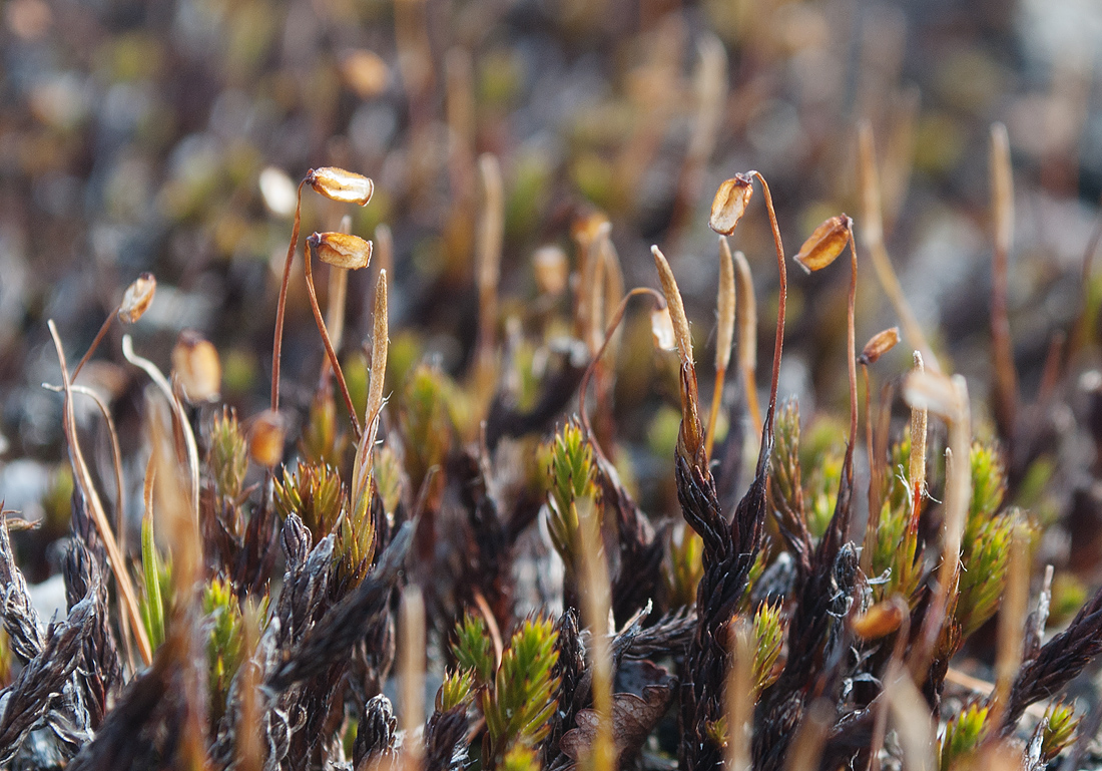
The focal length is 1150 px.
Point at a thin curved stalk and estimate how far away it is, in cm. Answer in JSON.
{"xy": [99, 507], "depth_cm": 5.4}
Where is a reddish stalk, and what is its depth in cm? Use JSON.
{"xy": [1000, 285], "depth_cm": 7.3}
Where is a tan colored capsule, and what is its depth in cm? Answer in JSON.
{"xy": [674, 306], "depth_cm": 5.2}
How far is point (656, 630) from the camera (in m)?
0.057
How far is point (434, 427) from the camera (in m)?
0.064
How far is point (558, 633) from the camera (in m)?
0.053
